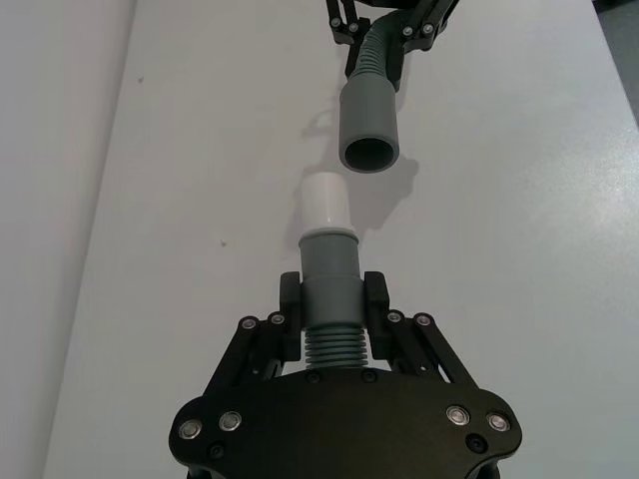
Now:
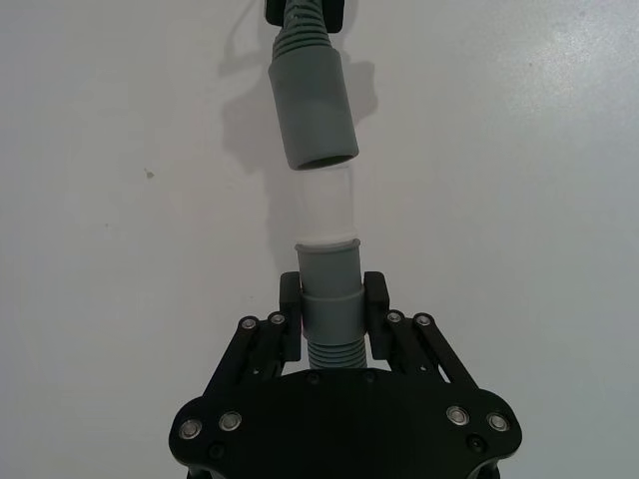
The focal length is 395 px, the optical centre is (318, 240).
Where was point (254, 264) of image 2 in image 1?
hidden
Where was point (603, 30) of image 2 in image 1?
[584, 164]
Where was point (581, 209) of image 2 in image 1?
[577, 297]
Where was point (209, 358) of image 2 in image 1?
hidden
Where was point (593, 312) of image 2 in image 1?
[592, 388]
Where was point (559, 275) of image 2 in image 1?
[560, 352]
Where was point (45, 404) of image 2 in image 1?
[106, 432]
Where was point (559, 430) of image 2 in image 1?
out of view
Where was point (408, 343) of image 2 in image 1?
on the gripper
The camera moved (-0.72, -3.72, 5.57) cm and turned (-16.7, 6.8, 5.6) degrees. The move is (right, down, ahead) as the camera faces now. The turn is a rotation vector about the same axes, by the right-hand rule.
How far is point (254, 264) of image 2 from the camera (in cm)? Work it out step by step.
Same point in image 1: hidden, so can't triangulate
Estimated depth ≈ 24.7 cm
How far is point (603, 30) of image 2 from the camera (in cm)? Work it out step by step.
Same point in image 1: (584, 164)
Lens distortion: small
Corrected for the turn = (584, 164) rotated by (16.7, -6.8, -5.6) degrees = (531, 19)
Disparity in x = 531 − 603 = -72 px
Pixels from centre = 531 − 318 = 213 px
Depth = (focal length × move right − pixels from centre × move ahead) ÷ disparity = (395 × (-0.72) − 213 × 5.57) ÷ (-72) = (-284.4 − 1186.41) ÷ (-72) = -1470.81 ÷ (-72) = 20.4 cm
